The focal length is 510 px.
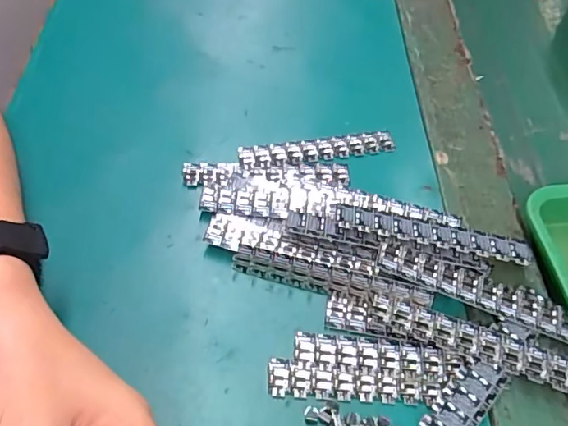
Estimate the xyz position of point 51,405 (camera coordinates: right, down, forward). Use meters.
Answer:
(-0.088, 0.073, 0.188)

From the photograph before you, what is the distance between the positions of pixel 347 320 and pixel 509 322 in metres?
0.08

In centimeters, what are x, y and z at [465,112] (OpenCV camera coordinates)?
(13.2, -7.3, 38.0)

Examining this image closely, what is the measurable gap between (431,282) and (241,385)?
113mm

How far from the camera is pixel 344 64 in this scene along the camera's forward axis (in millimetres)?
398

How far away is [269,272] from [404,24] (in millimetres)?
266

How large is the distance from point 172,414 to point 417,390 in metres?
0.12

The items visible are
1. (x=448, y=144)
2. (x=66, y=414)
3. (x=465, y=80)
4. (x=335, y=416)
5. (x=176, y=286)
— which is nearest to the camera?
(x=66, y=414)

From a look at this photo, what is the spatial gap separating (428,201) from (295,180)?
8.6 centimetres

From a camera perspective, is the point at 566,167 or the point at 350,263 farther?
the point at 566,167

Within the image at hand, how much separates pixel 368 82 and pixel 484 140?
0.310ft

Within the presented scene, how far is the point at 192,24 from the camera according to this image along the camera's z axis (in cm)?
42.7

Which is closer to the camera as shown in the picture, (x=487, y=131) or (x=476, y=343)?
(x=476, y=343)

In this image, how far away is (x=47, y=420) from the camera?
18.5cm

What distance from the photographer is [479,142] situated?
1.192 ft

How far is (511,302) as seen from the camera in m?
0.28

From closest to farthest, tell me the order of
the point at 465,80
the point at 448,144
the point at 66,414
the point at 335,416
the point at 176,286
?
the point at 66,414 < the point at 335,416 < the point at 176,286 < the point at 448,144 < the point at 465,80

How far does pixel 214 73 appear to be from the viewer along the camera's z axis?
398 mm

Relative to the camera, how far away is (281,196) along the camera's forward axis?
31.4 centimetres

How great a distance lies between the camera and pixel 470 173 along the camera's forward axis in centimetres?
34.8

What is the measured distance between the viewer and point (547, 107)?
15.46 inches

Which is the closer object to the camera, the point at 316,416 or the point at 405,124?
the point at 316,416

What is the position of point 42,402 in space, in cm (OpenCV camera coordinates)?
(-9.1, 7.1, 18.7)
